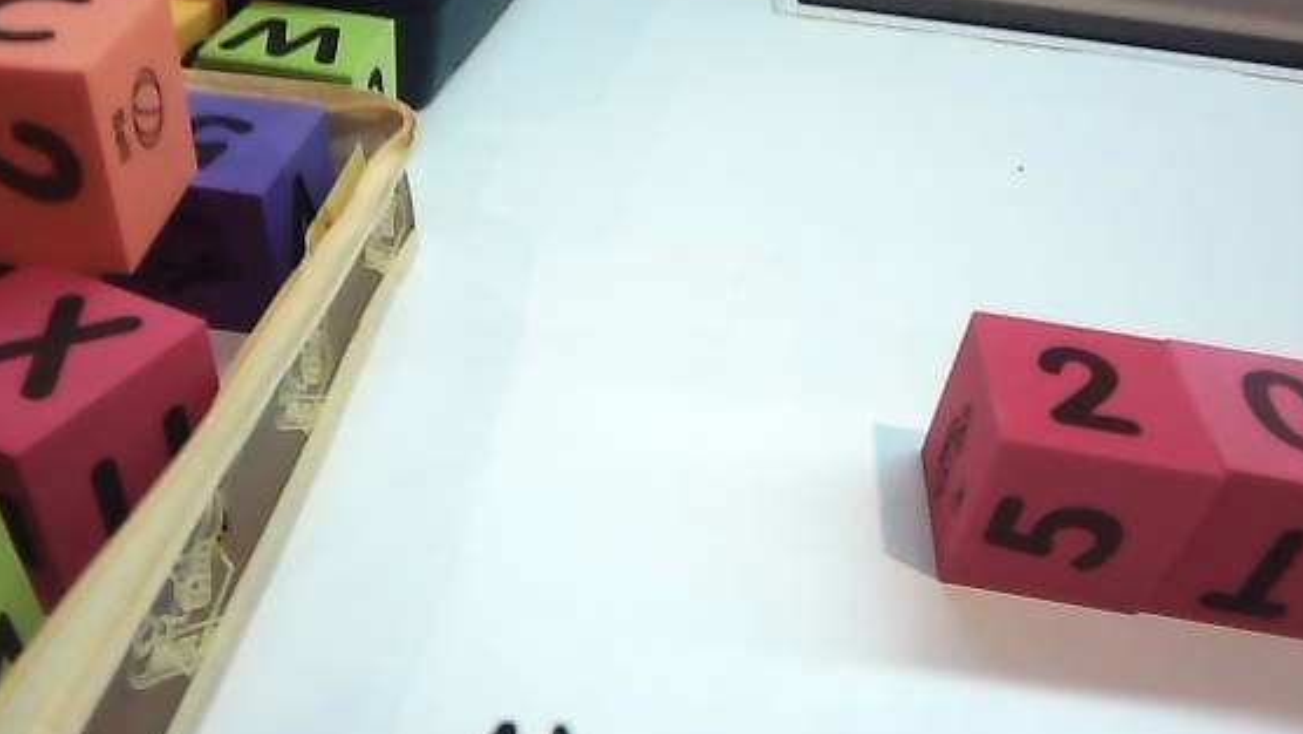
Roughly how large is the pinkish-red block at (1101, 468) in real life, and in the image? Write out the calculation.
Physical span ≈ 7.4 cm
Edge pixels: (927, 440), (1216, 488)
Span in pixels = √((1216 − 927)² + (488 − 440)²) = 293 px
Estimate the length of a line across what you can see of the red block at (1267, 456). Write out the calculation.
Physical span ≈ 6.9 cm
Edge pixels: (1254, 628), (1276, 357)
Span in pixels = √((1276 − 1254)² + (628 − 357)²) = 272 px
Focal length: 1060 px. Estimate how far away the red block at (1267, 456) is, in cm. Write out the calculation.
Distance from the camera = focal length × physical span ÷ span in pixels = 1060 × 6.9 ÷ 272 = 26.9 cm
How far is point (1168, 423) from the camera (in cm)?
25.1
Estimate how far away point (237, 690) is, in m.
0.227
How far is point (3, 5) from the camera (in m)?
0.239
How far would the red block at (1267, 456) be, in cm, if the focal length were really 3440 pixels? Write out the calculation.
Distance from the camera = focal length × physical span ÷ span in pixels = 3440 × 6.9 ÷ 272 = 87.3 cm
